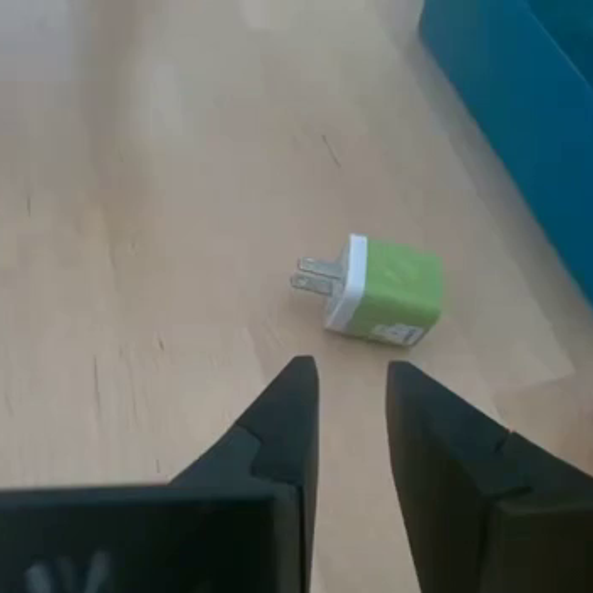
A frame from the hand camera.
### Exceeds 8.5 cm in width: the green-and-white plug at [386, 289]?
Nope.

